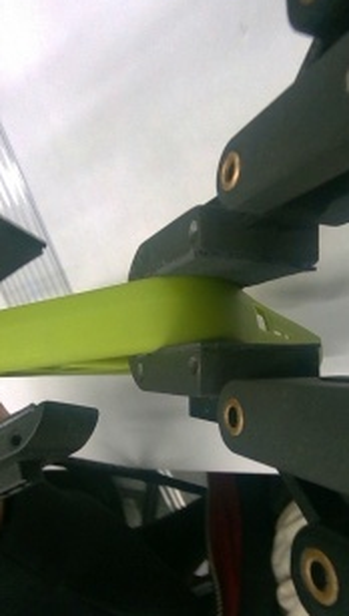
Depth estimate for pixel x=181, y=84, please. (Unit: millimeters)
237
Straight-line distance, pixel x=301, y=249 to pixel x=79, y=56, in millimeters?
240
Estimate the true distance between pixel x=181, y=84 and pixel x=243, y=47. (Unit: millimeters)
38
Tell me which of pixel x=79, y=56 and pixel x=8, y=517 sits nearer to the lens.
pixel x=8, y=517
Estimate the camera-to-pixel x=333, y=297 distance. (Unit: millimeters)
227
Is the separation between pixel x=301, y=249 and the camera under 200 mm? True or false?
True
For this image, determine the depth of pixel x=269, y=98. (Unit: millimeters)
214
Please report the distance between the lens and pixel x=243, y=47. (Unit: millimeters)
213
